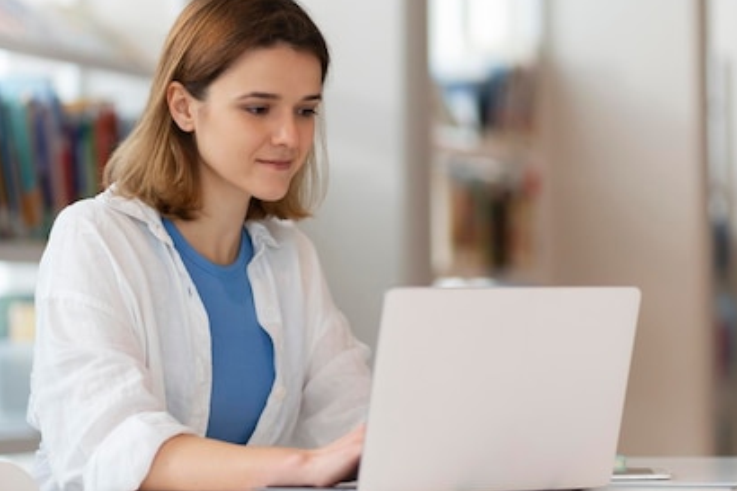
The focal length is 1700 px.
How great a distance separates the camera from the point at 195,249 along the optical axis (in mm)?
2286

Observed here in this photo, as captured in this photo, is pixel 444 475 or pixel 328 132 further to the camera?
pixel 328 132

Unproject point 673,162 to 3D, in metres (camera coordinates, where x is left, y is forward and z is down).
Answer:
(-0.99, 5.52, -0.27)

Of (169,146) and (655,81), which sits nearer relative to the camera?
(169,146)

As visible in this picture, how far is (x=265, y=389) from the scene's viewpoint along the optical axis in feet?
7.40

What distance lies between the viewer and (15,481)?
177cm

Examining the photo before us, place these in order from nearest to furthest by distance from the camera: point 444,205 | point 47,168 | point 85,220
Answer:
point 85,220
point 47,168
point 444,205

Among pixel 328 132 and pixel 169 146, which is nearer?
pixel 169 146

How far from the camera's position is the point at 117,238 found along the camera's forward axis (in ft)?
7.04

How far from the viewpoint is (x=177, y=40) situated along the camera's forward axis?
2348mm

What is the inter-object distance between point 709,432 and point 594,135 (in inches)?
41.4

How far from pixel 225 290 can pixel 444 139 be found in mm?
2894

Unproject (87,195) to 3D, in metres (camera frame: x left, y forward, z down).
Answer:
(0.62, 3.73, -0.11)

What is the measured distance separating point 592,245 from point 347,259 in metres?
2.05

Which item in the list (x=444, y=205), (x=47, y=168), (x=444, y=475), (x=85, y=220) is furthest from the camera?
(x=444, y=205)

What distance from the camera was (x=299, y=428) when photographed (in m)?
2.37

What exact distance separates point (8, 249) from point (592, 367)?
79.1 inches

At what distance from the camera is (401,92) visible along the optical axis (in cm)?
375

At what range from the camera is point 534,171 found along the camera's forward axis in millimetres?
5647

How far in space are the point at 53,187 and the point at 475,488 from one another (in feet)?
7.18

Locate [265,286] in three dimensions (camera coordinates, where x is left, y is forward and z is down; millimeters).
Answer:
(141, 2310, 56)

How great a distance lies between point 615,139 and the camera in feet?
18.4

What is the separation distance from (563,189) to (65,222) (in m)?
3.72
